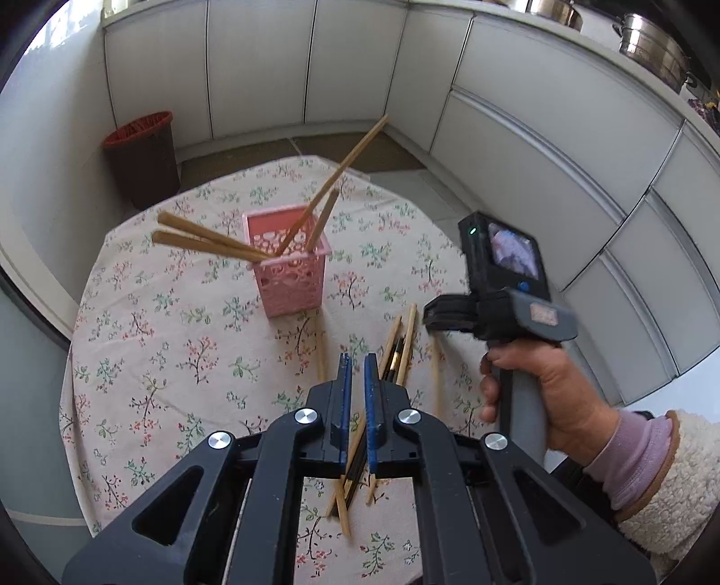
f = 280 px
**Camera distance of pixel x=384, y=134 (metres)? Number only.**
1.25

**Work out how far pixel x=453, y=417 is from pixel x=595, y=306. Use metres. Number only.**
0.64

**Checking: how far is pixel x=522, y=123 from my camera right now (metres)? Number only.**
0.59

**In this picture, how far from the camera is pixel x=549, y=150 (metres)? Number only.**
0.56

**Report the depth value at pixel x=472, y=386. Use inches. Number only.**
12

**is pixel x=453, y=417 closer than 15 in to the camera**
Yes

